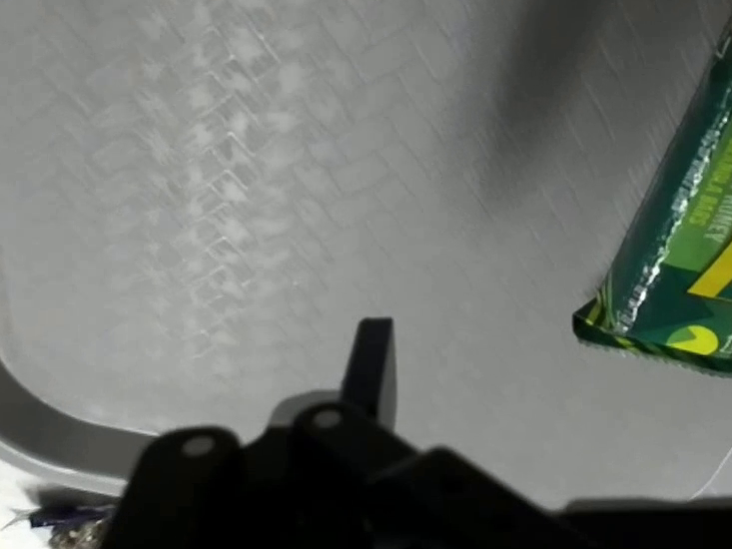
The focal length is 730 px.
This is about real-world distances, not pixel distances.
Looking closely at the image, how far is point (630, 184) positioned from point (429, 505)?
0.142 metres

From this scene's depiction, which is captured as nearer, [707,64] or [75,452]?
[707,64]

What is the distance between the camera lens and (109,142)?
21.7 centimetres

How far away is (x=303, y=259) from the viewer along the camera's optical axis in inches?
9.11

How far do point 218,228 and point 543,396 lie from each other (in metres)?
0.123

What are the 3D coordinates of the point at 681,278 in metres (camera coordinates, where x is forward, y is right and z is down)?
(0.188, 0.085, 0.001)

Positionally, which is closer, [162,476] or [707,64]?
[162,476]

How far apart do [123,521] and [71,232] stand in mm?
162

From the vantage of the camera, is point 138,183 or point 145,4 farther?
point 138,183

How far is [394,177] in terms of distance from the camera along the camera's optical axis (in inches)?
8.23

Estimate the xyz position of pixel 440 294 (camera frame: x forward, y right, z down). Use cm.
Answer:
(23.2, 2.4, 0.7)

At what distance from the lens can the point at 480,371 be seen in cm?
24.9

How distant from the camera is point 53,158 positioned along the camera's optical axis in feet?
0.734

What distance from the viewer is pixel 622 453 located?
0.263m

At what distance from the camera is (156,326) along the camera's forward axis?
0.257 meters

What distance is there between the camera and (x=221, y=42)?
7.65 inches

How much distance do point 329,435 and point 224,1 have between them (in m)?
0.125
